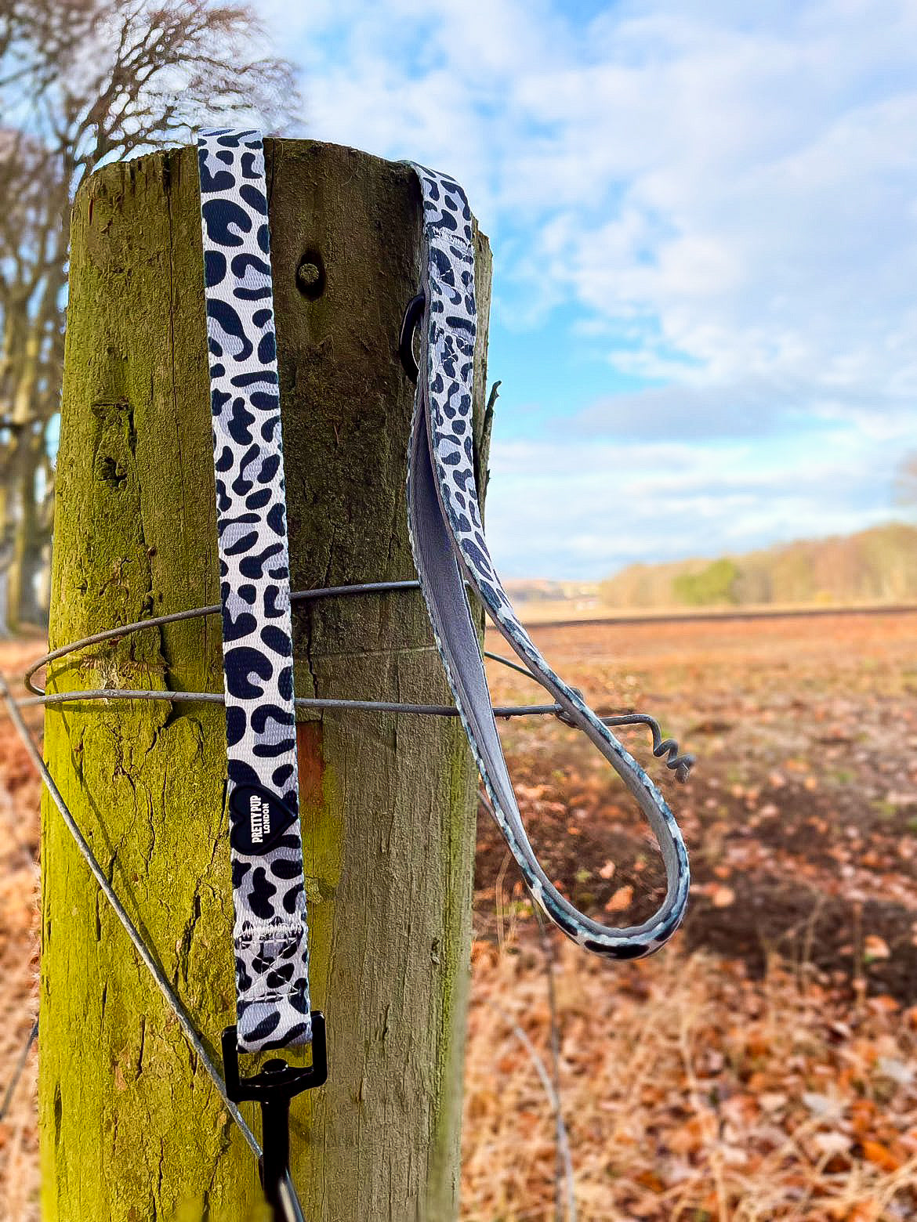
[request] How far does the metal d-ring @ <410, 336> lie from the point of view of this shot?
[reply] The camera is 44.5 centimeters from the metal d-ring @ <410, 336>.
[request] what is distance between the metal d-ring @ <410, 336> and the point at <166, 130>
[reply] roughly 14.3 centimeters
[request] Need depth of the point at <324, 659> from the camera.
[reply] The camera is 42.6 centimeters from the point at <324, 659>.
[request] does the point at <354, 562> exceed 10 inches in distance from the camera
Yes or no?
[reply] Yes
